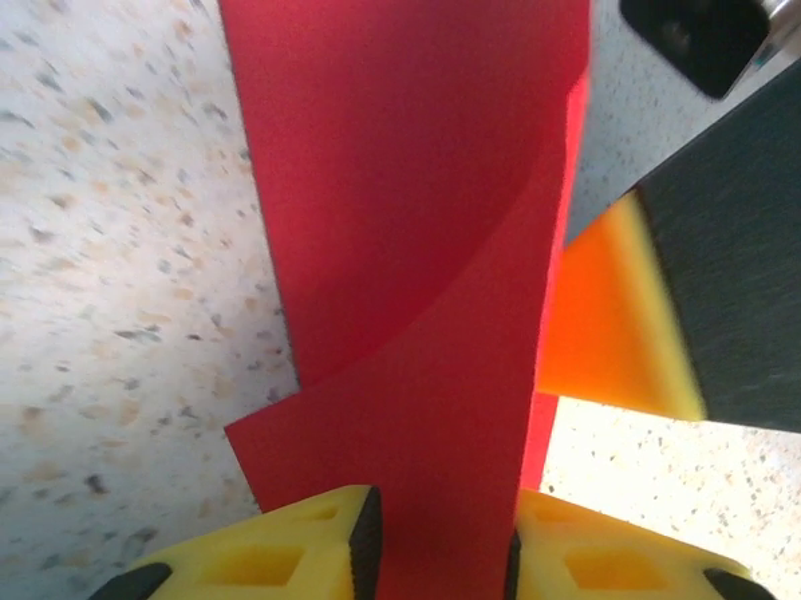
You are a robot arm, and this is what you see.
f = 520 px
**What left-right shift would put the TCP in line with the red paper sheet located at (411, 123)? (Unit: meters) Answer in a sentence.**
In the left-right direction, the red paper sheet located at (411, 123) is displaced from the claw by 0.007 m left.

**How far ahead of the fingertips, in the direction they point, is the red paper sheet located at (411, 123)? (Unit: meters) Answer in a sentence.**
To be level with the red paper sheet located at (411, 123), the gripper must still advance 0.070 m.

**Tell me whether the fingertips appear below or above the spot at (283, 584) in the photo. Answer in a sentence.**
In the photo, the fingertips are above the spot at (283, 584).

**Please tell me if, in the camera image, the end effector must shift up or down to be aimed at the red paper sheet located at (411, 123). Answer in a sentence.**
Pointing the TCP at the red paper sheet located at (411, 123) means moving it in the image up.

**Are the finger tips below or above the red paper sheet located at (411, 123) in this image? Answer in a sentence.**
The finger tips appear below the red paper sheet located at (411, 123) in the image.

